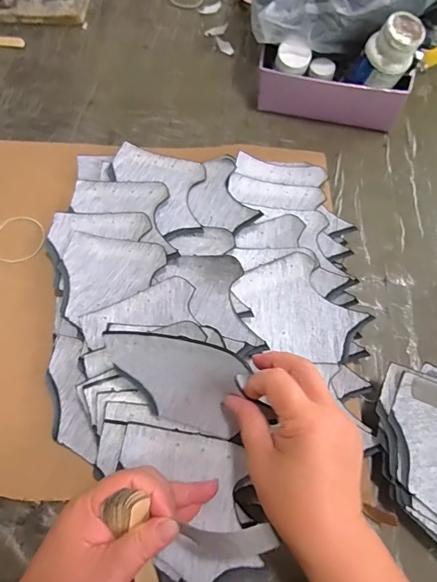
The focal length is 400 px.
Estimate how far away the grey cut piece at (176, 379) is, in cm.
30.6
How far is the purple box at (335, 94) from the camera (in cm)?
47.7
